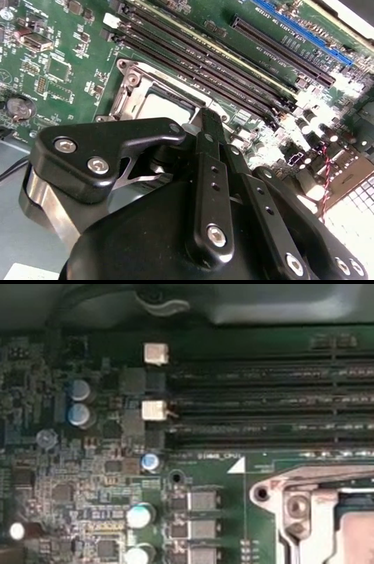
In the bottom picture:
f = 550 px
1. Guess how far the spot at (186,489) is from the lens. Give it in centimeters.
20.9
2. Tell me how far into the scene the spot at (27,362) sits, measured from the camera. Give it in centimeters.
22.7
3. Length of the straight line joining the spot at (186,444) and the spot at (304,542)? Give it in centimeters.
5.7
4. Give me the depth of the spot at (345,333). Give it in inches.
8.0
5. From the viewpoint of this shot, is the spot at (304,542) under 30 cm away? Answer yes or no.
Yes.
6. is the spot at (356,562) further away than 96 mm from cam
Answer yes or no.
Yes.
